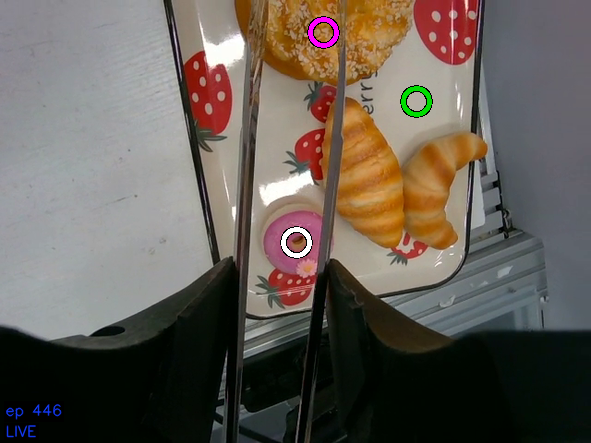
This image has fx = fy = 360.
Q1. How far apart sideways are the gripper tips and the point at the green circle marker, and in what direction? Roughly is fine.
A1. Around 12 cm to the right.

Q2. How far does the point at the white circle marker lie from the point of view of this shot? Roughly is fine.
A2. The point at the white circle marker sits about 34 cm away.

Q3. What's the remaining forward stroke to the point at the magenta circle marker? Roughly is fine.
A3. 17 cm forward.

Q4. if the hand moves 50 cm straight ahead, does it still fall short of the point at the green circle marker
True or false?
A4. false

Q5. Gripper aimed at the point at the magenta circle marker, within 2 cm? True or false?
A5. false

